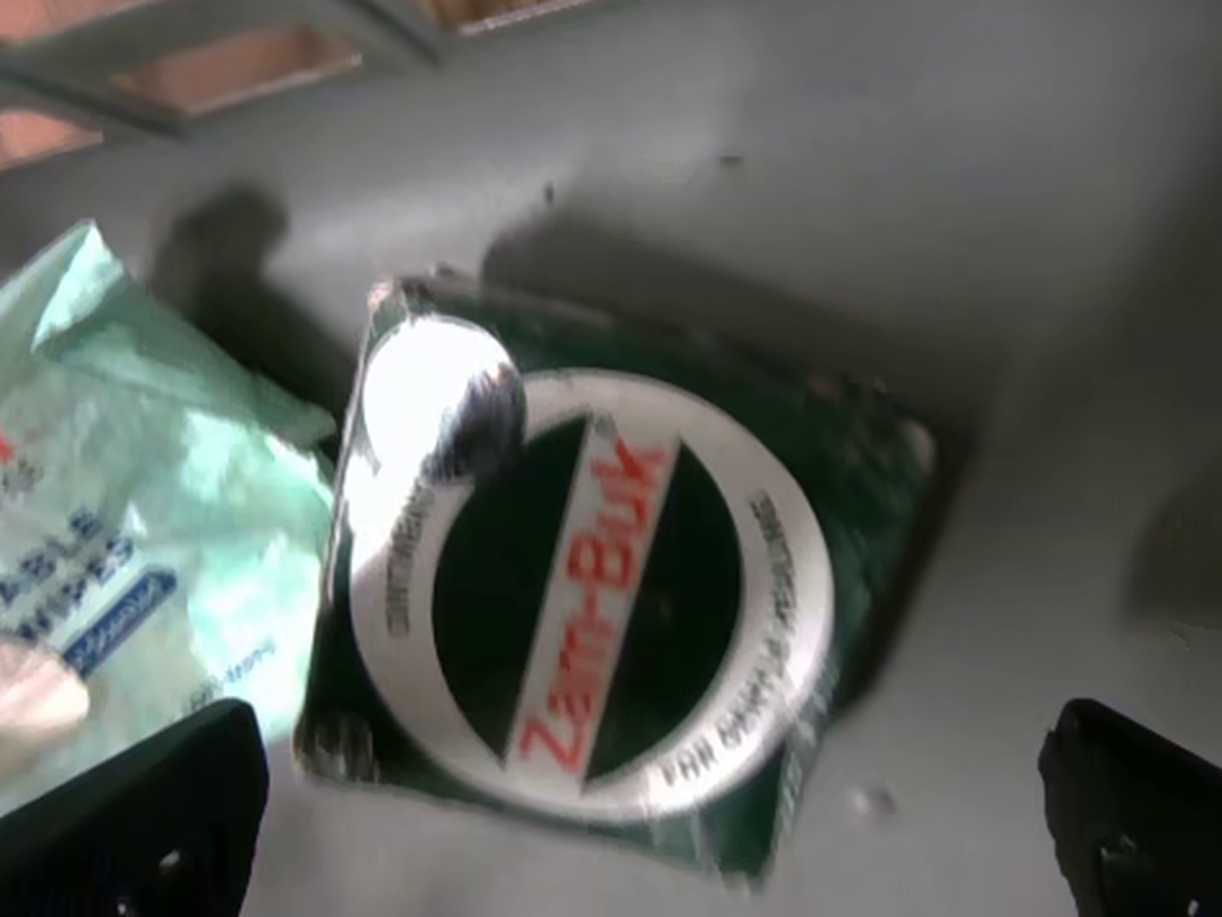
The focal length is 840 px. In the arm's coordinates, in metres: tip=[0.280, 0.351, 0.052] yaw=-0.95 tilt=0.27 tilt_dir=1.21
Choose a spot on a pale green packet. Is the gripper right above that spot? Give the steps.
Pale green packet: pixel (37, 610)
Going straight down, the gripper lands at: (643, 728)
Gap right in the image ≈ -0.078 m
Gap up in the image ≈ 0.011 m
Image right, in the arm's axes = (cos(yaw), sin(yaw)) = (cos(-0.95), sin(-0.95)) = (0.582, -0.813)
Image up, in the arm's axes = (-sin(yaw), cos(yaw)) = (0.813, 0.582)
Move = gap right · image right + gap up · image up = -0.078 · (0.582, -0.813) + 0.011 · (0.813, 0.582) = (-0.036, 0.070) m
Target = tip + move = (0.280, 0.351) + (-0.036, 0.070) = (0.244, 0.421) m
Distance to move = √((-0.036)² + 0.070²) = 0.079 m
Lined up (within 0.02 m)? 0.079 ≥ 0.02, so no
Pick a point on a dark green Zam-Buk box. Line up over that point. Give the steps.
Dark green Zam-Buk box: pixel (627, 581)
Going straight down, the gripper lands at: (643, 728)
Gap right in the image ≈ -0.002 m
Gap up in the image ≈ 0.019 m
Image right, in the arm's axes = (cos(yaw), sin(yaw)) = (cos(-0.95), sin(-0.95)) = (0.582, -0.813)
Image up, in the arm's axes = (-sin(yaw), cos(yaw)) = (0.813, 0.582)
Move = gap right · image right + gap up · image up = -0.002 · (0.582, -0.813) + 0.019 · (0.813, 0.582) = (0.014, 0.013) m
Target = tip + move = (0.280, 0.351) + (0.014, 0.013) = (0.294, 0.364) m
Distance to move = √(0.014² + 0.013²) = 0.019 m
Lined up before the move (within 0.02 m)? 0.019 < 0.02, so yes
